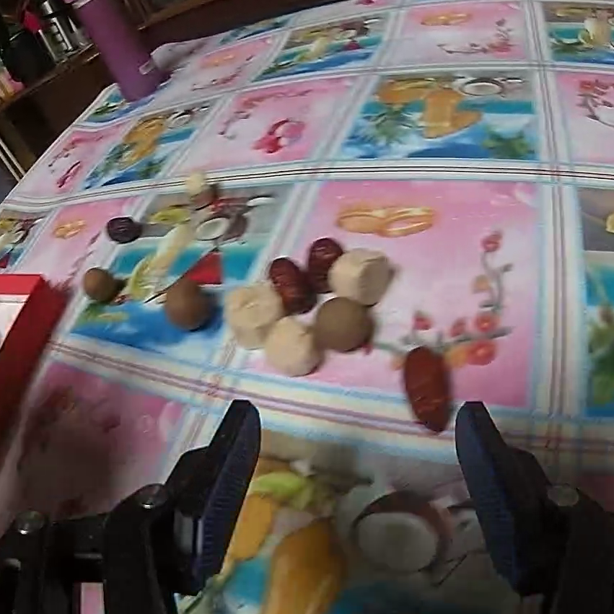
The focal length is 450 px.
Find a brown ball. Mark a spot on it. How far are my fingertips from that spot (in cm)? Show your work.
Where the fingertips would meet: at (361, 417), depth ≈ 12.9 cm
Brown ball: at (345, 325), depth ≈ 17.6 cm
Forward = object depth − fingertip depth = 17.6 − 12.9 = 4.7 cm
Right of the fingertips ≈ -0.6 cm
Down from the fingertips ≈ -2.4 cm
Straight-line distance = √(forward² + right² + down²) = √(4.7² + (-0.6)² + (-2.4)²) = 5.3 cm
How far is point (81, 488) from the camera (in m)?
0.172
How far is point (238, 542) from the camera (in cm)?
14.5
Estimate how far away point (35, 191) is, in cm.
41.4
